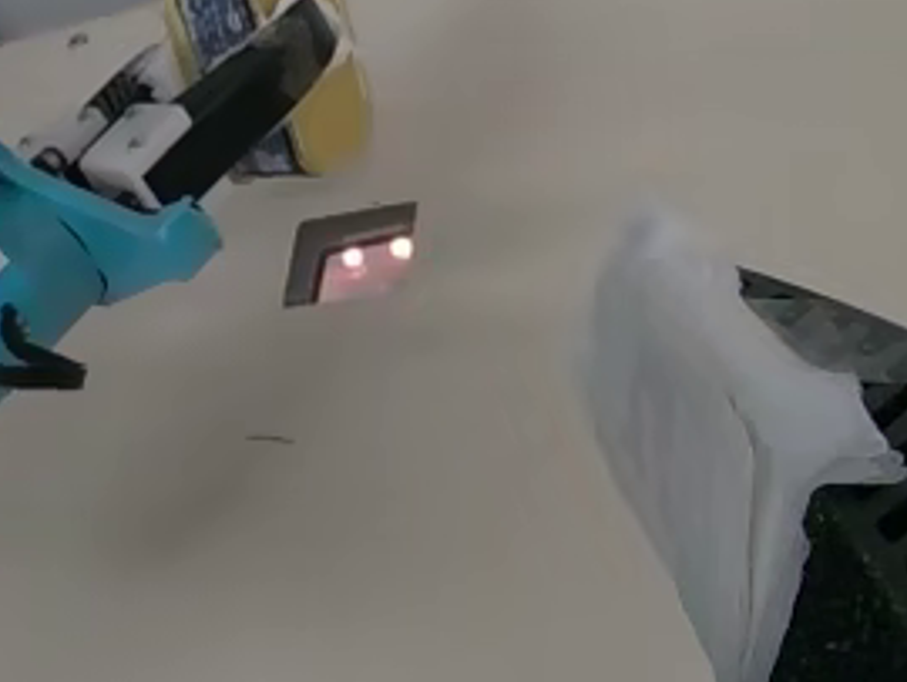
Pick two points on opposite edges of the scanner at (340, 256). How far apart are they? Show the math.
Real size ≈ 6.3 cm
Opposite edges: (290, 266), (415, 243)
Size in pixels = √((415 - 290)² + (266 - 243)²) = 127 px
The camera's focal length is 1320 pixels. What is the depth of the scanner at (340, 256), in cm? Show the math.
Distance from the camera = focal length × real size / size in pixels = 1320 × 6.3 / 127 = 65.5 cm
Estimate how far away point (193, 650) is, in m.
0.534
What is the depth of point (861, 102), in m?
0.530
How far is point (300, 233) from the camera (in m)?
0.640
